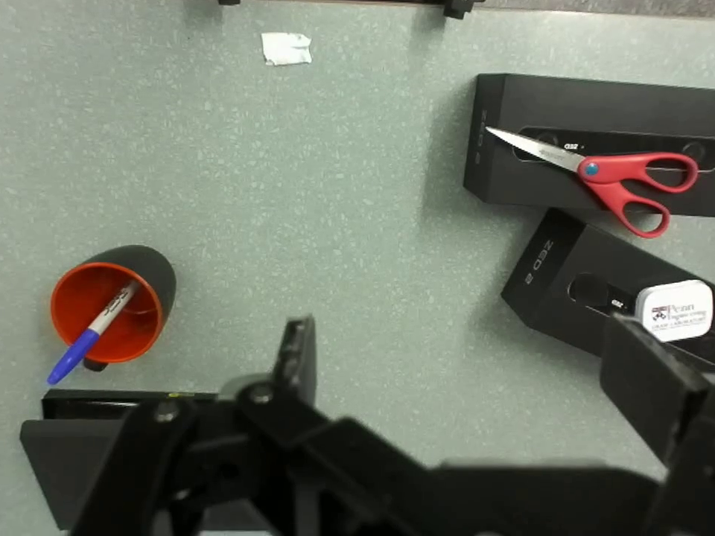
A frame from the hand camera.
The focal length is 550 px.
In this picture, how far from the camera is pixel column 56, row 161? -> 48.9 centimetres.
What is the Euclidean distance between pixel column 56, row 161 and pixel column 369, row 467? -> 50.2 centimetres.
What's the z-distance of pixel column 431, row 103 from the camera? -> 48.8 centimetres.
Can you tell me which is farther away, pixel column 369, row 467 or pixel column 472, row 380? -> Pixel column 472, row 380.
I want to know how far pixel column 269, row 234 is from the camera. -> 51.9 centimetres.
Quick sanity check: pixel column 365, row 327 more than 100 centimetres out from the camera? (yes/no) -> No.
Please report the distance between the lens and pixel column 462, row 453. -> 60.9 centimetres.
